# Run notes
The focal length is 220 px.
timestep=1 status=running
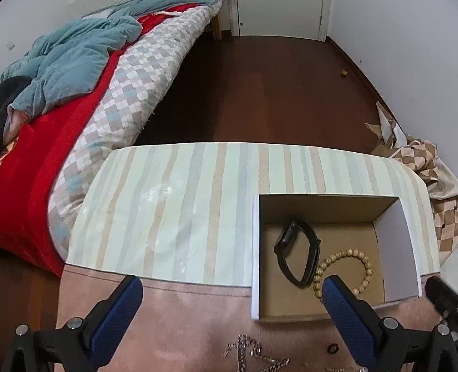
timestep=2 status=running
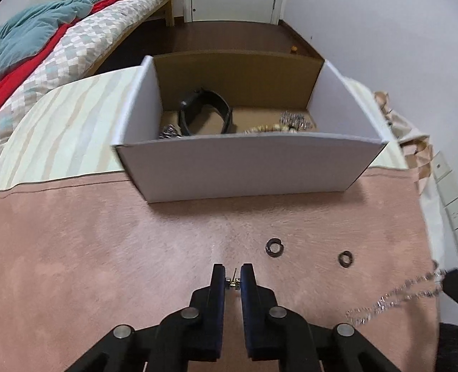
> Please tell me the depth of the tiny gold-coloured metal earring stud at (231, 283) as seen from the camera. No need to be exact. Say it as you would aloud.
fourteen centimetres
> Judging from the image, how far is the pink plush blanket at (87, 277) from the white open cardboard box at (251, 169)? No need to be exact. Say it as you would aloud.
fifteen centimetres
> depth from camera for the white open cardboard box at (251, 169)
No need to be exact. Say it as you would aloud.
fourteen centimetres
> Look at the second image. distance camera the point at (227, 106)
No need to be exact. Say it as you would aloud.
twenty centimetres
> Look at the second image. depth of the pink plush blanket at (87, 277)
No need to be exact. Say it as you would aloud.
thirteen centimetres
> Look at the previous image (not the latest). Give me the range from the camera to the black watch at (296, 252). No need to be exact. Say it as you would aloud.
twenty-four centimetres
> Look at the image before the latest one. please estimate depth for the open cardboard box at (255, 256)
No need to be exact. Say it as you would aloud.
eighteen centimetres
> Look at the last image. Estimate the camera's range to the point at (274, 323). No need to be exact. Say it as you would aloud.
seven centimetres
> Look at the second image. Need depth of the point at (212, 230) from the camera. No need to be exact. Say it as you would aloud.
sixteen centimetres
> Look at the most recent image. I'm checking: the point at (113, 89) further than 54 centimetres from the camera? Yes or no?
no
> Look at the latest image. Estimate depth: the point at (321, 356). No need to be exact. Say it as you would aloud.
six centimetres
